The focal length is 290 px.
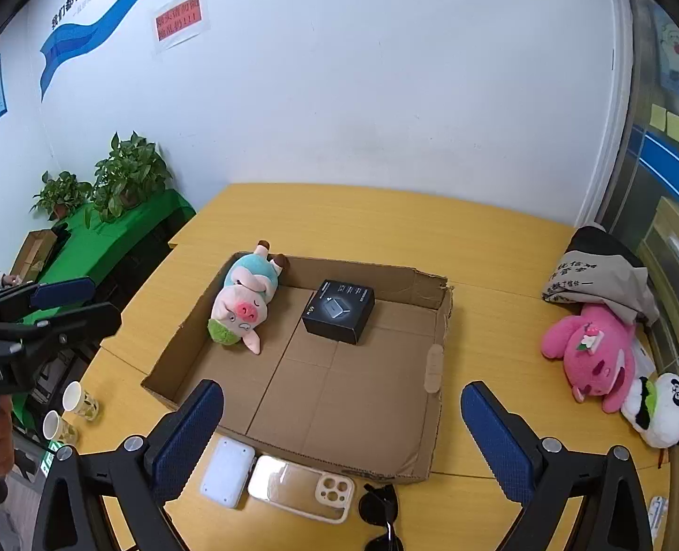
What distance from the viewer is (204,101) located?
0.825 metres

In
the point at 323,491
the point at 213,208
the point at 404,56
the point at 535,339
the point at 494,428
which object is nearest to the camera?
the point at 494,428

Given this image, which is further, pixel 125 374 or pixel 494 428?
pixel 125 374

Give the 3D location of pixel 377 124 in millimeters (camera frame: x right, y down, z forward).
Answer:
(112, -451, 771)

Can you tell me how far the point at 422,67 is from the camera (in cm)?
60.8

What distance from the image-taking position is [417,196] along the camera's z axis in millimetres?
878

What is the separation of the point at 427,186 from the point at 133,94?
4.165 ft

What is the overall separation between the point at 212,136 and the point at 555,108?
1.143 metres

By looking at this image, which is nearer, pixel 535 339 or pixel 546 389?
pixel 546 389

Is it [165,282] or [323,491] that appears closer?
[323,491]

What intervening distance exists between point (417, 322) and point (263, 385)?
300 millimetres

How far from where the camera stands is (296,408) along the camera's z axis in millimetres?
417

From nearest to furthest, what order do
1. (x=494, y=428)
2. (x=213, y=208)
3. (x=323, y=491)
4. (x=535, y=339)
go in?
(x=494, y=428)
(x=323, y=491)
(x=535, y=339)
(x=213, y=208)

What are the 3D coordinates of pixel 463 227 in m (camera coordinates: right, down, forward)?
(0.340, -0.137, 0.741)

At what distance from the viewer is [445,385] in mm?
431

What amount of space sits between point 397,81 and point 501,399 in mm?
798

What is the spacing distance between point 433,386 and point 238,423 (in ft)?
1.009

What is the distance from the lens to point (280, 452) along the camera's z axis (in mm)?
327

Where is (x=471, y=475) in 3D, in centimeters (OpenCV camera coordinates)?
(19.5, 28.8, 31.5)

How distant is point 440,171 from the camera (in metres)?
0.818

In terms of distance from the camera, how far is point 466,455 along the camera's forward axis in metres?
0.340

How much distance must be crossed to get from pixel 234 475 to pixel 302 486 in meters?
0.101

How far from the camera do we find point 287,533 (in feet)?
0.898
